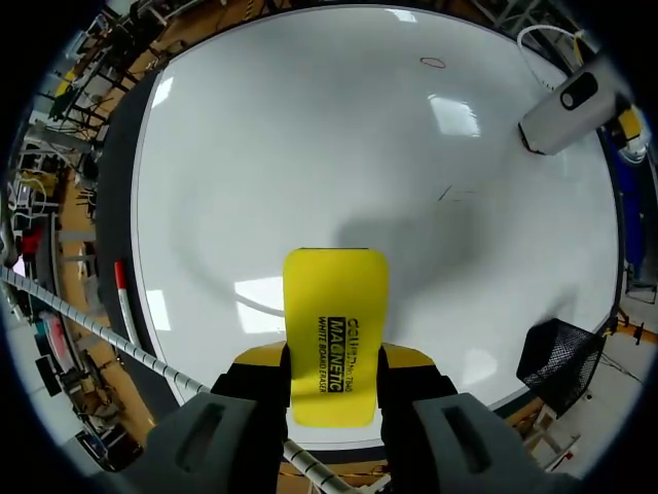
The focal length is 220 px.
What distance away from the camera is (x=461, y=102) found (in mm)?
156

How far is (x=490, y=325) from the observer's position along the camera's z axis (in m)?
0.17

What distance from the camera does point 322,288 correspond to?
9.2 cm

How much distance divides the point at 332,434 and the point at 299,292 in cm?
20.7

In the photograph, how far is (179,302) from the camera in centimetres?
18.0

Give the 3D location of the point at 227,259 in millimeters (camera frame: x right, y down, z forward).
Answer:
(-94, 7, 174)

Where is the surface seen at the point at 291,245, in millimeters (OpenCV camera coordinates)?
(-34, -5, 171)

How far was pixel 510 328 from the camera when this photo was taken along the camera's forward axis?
0.539 ft

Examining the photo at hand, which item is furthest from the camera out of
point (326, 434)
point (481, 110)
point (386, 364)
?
point (326, 434)

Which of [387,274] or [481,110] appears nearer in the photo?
[387,274]

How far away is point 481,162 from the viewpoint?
0.16 m

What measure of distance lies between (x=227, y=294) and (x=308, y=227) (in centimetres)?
9.5

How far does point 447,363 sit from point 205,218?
10.58 inches

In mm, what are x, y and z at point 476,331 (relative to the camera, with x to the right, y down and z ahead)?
(137, 77, 167)

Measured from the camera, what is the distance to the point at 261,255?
0.566 ft

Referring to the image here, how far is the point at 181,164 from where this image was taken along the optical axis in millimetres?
174

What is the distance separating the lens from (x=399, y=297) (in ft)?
0.55

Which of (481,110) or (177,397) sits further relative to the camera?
(177,397)

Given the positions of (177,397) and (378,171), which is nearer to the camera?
(378,171)

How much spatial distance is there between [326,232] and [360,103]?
0.12 m

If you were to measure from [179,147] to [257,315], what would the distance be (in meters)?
0.20

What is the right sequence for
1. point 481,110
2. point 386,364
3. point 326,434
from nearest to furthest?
1. point 386,364
2. point 481,110
3. point 326,434
